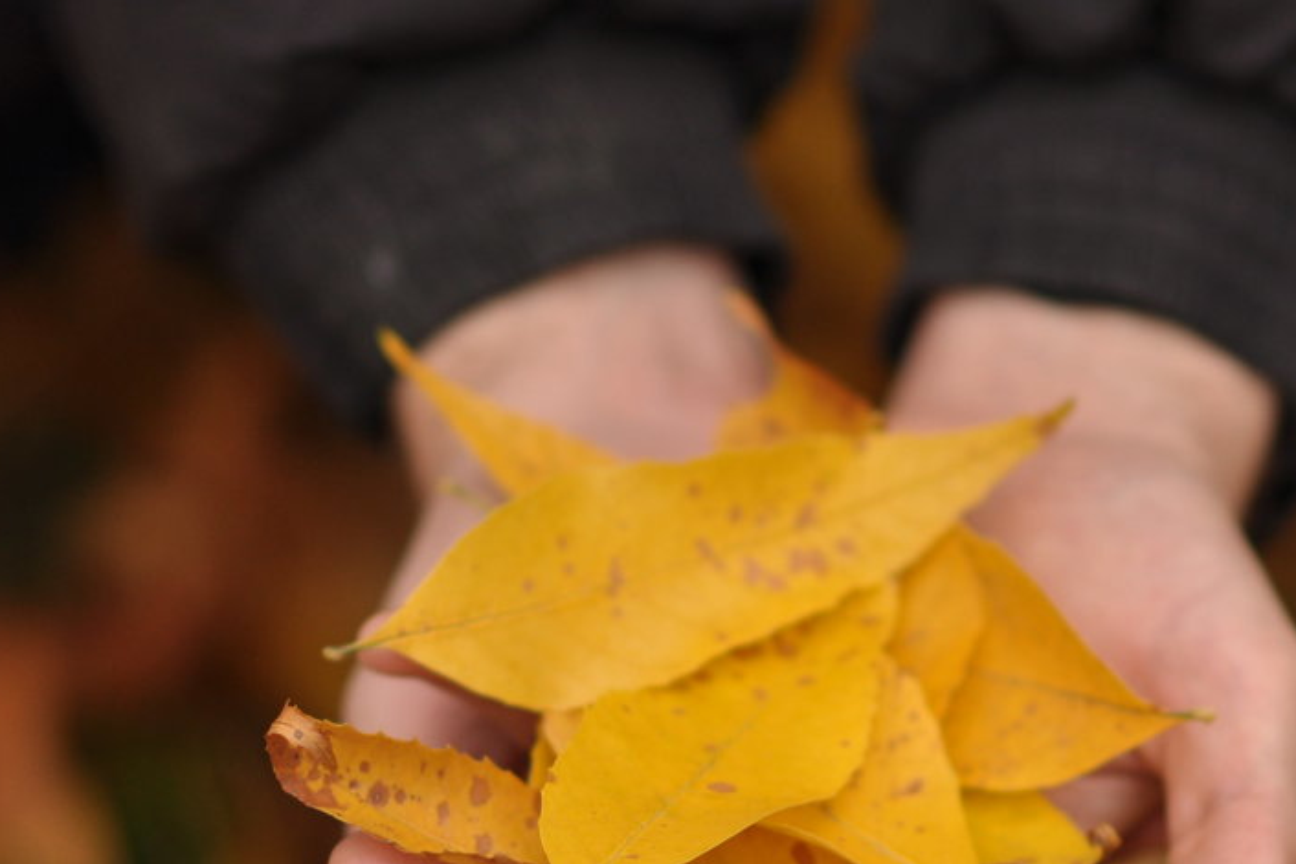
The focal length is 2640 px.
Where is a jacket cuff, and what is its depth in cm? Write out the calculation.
Location: (489, 191)
Edges: (237, 279), (740, 103)
Apparent span = sqrt((740 - 237)^2 + (279 - 103)^2) = 533 px
Real span: about 8.7 cm
Depth = focal length * real span / apparent span = 2640 * 8.7 / 533 = 43.1 cm
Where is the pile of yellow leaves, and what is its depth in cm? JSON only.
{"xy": [770, 747], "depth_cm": 35.3}
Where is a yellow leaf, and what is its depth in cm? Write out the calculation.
Location: (685, 560)
Edges: (368, 646), (1049, 428)
Apparent span = sqrt((1049 - 368)^2 + (646 - 428)^2) = 715 px
Real span: about 9.8 cm
Depth = focal length * real span / apparent span = 2640 * 9.8 / 715 = 36.2 cm
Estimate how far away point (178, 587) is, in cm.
54.8
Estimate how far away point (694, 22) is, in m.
0.450
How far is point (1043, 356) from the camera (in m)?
0.425
